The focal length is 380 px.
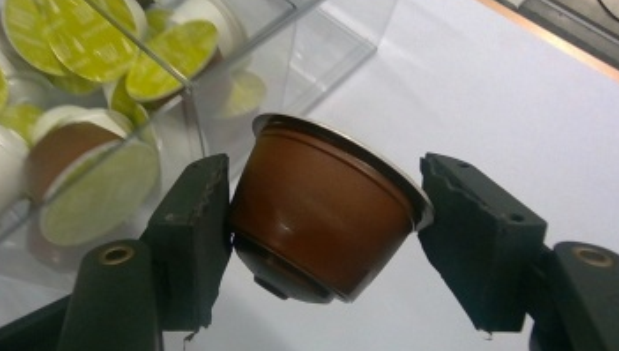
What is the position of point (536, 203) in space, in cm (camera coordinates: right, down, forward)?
(16.1, 2.0, 27.9)

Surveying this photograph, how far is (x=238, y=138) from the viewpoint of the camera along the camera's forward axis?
22.6 centimetres

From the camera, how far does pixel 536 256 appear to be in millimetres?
70

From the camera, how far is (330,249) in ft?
0.233

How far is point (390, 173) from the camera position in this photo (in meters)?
0.073

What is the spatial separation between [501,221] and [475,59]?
310 mm

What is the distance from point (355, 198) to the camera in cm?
7.1

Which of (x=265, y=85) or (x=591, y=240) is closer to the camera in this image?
(x=265, y=85)

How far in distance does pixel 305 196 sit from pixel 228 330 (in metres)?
0.166

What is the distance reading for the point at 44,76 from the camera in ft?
0.659

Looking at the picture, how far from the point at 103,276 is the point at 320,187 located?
38 mm

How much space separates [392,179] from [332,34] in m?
0.275

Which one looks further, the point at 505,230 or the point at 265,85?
the point at 265,85

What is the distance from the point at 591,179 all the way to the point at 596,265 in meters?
0.287

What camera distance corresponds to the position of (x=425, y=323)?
229mm

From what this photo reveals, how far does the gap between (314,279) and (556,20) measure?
68.81 inches

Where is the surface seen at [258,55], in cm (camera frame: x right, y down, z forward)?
(-2.3, -5.5, 17.1)

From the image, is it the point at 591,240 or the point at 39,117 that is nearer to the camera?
the point at 39,117

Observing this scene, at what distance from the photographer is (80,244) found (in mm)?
165

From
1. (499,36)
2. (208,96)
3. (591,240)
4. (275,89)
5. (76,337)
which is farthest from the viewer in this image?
(499,36)

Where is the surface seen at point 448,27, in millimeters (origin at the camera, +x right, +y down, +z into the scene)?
(127, -136, 351)

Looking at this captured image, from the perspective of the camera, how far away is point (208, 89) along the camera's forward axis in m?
0.155

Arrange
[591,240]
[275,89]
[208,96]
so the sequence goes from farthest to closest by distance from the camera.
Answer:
1. [591,240]
2. [275,89]
3. [208,96]
